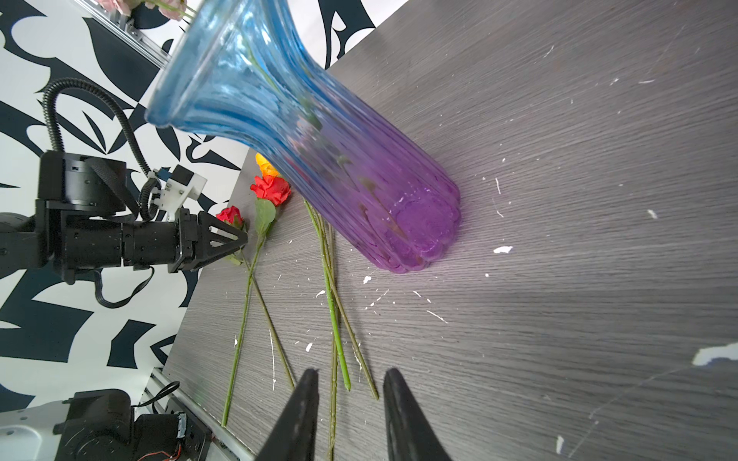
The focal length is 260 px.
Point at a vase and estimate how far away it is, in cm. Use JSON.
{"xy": [244, 87], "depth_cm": 12.1}
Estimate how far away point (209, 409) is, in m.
0.406
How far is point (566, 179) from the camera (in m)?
0.193
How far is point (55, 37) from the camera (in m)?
0.594
